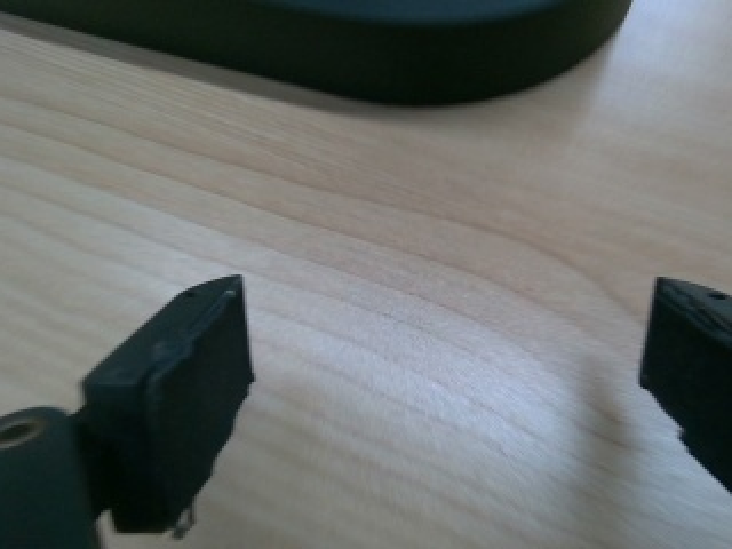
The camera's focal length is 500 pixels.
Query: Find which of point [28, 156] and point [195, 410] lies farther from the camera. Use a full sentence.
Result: Between point [28, 156] and point [195, 410], the greater distance from the camera belongs to point [28, 156].
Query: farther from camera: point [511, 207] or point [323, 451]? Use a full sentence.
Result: Depth comparison of point [511, 207] and point [323, 451]: the farther is point [511, 207].
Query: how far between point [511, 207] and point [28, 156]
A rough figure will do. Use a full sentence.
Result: The distance of point [511, 207] from point [28, 156] is about 15 centimeters.
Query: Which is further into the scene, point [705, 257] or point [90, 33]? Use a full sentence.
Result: Seen from the camera, of point [705, 257] and point [90, 33] the further one is point [90, 33].
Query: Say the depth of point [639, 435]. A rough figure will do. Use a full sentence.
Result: Relative to the camera, point [639, 435] sits at a depth of 11 centimeters.
